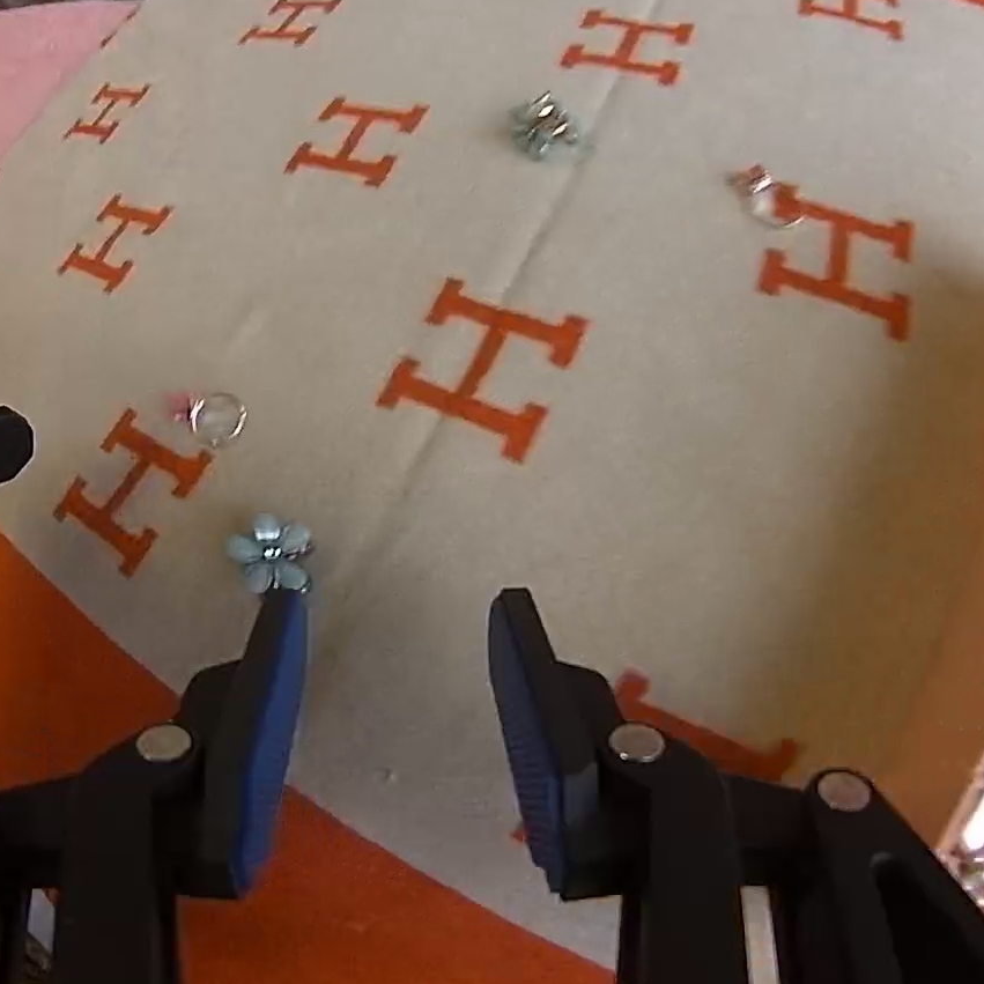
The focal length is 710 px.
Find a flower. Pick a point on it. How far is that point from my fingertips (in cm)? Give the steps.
Where the fingertips would meet: at (401, 618), depth: about 12.9 cm
Flower: at (267, 554), depth: about 17.4 cm
Ahead = object depth - fingertip depth = 17.4 - 12.9 = 4.5 cm
Right of the fingertips: about -3.3 cm
Down from the fingertips: about -0.4 cm
Total distance = sqrt(ahead^2 + right^2 + down^2) = sqrt(4.5^2 + (-3.3)^2 + (-0.4)^2) = 5.6 cm
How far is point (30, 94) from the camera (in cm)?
69.4
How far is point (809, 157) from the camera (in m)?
0.186
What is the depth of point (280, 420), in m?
0.203
